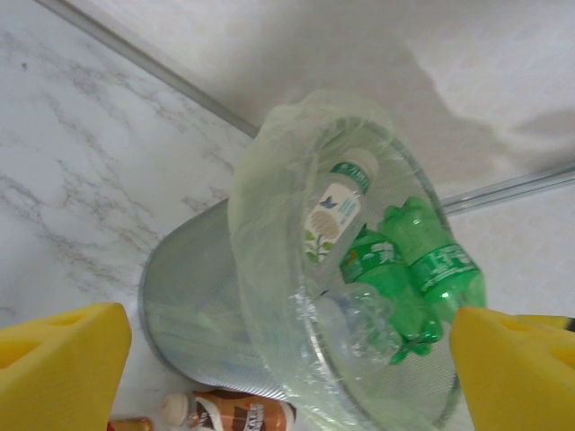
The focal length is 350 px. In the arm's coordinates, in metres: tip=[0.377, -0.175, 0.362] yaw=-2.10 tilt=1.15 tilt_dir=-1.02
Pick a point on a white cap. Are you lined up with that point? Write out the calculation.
White cap: at (176, 403)
Spot straight below the gripper: (16, 351)
Offset right in the picture ≈ 0.153 m
Offset up in the picture ≈ -0.047 m
Picture right, in the arm's axes = (cos(yaw), sin(yaw)) = (cos(-2.10), sin(-2.10)) = (-0.505, -0.863)
Picture up, in the arm's axes = (-sin(yaw), cos(yaw)) = (0.863, -0.505)
Move = offset right × picture right + offset up × picture up = 0.153 × (-0.505, -0.863) + (-0.047) × (0.863, -0.505) = (-0.118, -0.108) m
Target = tip + move = (0.377, -0.175) + (-0.118, -0.108) = (0.259, -0.283) m
Distance to move = √((-0.118)² + (-0.108)²) = 0.160 m
Lined up (within 0.02 m)? 0.160 ≥ 0.02, so no
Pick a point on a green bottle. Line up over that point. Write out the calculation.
Green bottle: at (450, 282)
Spot straight below the gripper: (16, 351)
Offset right in the picture ≈ 0.254 m
Offset up in the picture ≈ 0.061 m
Picture right, in the arm's axes = (cos(yaw), sin(yaw)) = (cos(-2.10), sin(-2.10)) = (-0.505, -0.863)
Picture up, in the arm's axes = (-sin(yaw), cos(yaw)) = (0.863, -0.505)
Move = offset right × picture right + offset up × picture up = 0.254 × (-0.505, -0.863) + 0.061 × (0.863, -0.505) = (-0.076, -0.250) m
Target = tip + move = (0.377, -0.175) + (-0.076, -0.250) = (0.301, -0.425) m
Distance to move = √((-0.076)² + (-0.250)²) = 0.261 m
Already lined up (within 0.02 m)? 0.261 ≥ 0.02, so no
